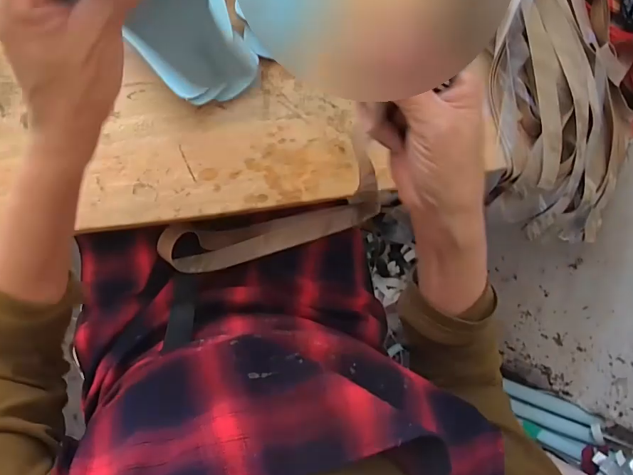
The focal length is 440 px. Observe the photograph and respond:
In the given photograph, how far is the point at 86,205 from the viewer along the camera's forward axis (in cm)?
38.9

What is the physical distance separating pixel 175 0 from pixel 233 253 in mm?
350

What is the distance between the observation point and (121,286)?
455 millimetres

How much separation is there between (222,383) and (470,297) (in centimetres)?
18.0

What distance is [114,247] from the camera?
0.45 metres

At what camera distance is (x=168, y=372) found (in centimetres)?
26.0

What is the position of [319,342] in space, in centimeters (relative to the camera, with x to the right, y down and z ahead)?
(0.5, 7.4, 30.5)

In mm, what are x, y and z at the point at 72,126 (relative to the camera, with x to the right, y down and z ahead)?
(-113, -51, 176)

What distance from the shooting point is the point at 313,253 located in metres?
0.52

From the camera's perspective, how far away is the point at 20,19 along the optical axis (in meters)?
0.13

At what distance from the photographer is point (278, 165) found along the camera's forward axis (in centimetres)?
42.9

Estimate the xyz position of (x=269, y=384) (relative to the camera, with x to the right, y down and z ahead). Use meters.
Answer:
(-0.022, 0.083, 0.239)

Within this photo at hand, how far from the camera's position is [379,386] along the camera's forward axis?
0.894 ft

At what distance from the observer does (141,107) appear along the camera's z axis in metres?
0.40
